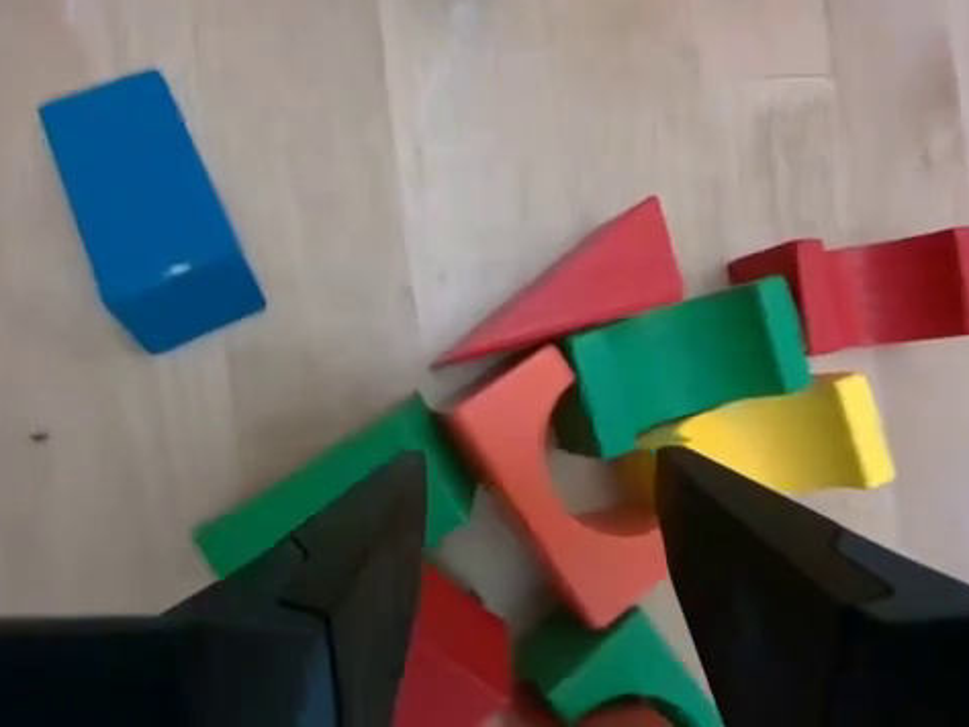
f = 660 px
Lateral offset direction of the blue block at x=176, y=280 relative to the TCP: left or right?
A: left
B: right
A

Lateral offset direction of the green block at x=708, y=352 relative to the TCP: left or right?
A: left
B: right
B

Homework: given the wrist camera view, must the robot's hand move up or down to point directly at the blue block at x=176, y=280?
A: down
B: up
B

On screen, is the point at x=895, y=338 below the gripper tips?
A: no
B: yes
A

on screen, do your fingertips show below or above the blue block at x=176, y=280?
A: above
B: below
B

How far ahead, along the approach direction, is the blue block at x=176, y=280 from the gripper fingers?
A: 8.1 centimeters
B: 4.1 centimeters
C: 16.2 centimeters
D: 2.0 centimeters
B

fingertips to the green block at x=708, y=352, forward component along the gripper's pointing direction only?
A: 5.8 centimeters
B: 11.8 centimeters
A

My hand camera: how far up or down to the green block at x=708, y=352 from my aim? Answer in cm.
0.1 centimeters up

